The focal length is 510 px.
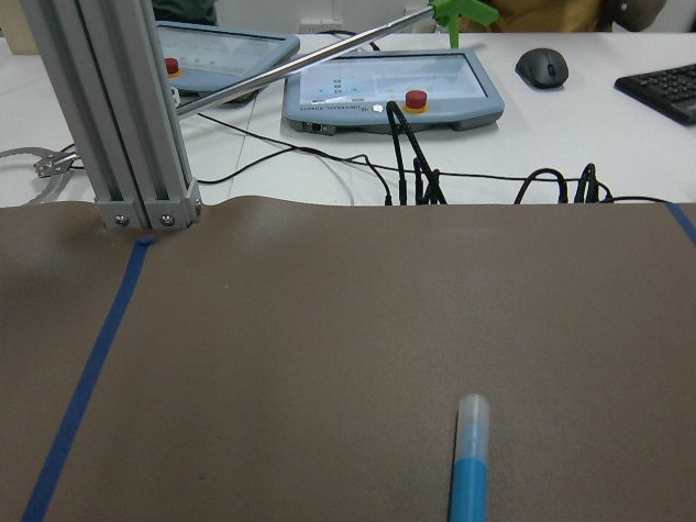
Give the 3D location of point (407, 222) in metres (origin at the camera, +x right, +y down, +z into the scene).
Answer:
(0.041, -0.027, 0.351)

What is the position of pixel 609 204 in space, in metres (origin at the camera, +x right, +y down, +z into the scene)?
(0.184, -0.039, 0.356)

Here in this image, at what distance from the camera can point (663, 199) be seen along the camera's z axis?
1.661 ft

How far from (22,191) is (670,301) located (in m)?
0.590

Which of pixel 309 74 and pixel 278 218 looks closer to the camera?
pixel 278 218

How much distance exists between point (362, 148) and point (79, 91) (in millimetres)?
331

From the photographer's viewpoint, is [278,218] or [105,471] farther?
[278,218]

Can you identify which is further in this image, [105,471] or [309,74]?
[309,74]

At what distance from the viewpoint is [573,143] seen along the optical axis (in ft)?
1.892

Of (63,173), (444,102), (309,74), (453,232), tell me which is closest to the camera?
(453,232)

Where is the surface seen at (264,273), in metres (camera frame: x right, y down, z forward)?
(-0.053, 0.008, 0.324)

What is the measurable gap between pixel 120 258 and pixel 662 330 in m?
0.335

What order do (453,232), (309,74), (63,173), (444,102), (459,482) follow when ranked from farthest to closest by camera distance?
(309,74), (444,102), (63,173), (453,232), (459,482)

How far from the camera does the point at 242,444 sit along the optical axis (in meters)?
0.252

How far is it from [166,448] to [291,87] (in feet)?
1.673

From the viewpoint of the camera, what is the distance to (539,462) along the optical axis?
0.241m

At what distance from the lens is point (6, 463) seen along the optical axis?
248 mm

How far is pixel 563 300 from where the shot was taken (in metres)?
0.303

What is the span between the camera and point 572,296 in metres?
0.305

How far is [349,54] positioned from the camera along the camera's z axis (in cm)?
70.7

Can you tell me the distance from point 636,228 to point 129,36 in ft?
1.119

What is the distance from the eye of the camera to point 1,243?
0.349m

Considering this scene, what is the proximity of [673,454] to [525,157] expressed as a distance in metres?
0.387
